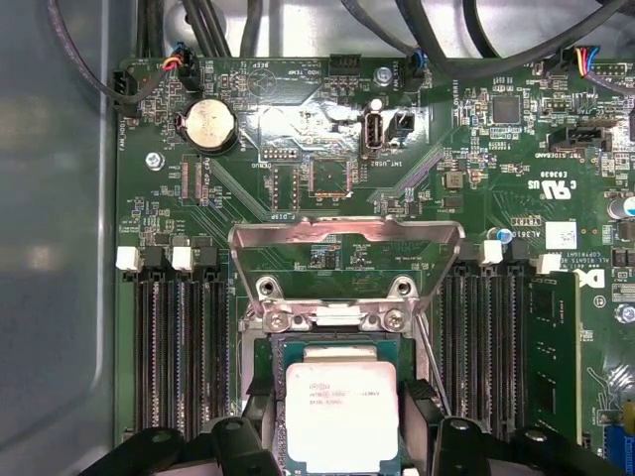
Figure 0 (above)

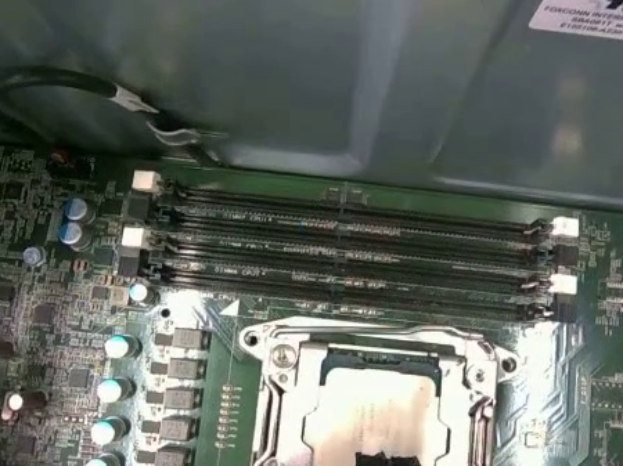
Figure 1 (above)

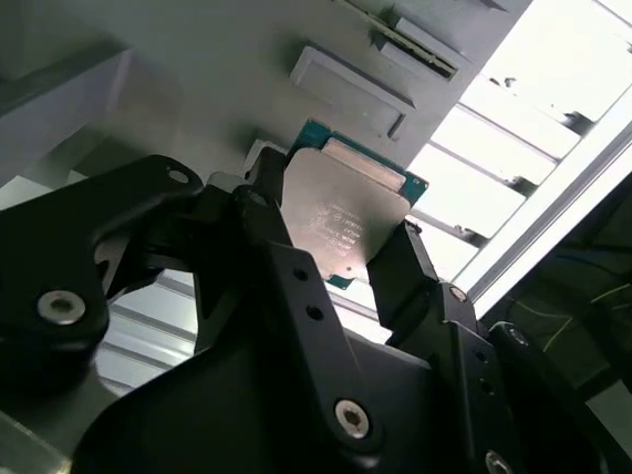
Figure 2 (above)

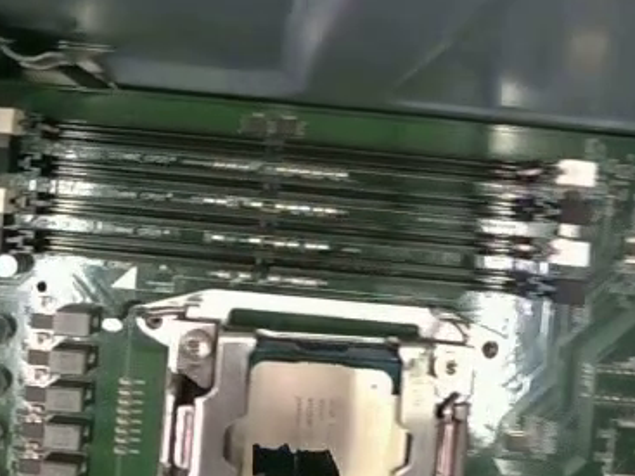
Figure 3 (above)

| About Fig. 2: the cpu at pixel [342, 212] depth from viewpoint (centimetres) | 14 |
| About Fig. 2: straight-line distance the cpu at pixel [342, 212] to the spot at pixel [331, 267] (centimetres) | 2 |
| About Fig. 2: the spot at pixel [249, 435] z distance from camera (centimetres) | 6 |
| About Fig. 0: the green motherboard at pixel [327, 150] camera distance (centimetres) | 16 |
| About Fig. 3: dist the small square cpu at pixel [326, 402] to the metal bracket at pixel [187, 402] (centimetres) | 4 |
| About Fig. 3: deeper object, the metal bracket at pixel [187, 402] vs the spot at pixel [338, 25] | metal bracket at pixel [187, 402] |
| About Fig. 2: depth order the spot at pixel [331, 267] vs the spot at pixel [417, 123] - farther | spot at pixel [417, 123] |
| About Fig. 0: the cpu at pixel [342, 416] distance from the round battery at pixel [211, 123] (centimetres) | 13 |
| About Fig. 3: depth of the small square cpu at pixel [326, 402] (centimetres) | 19 |
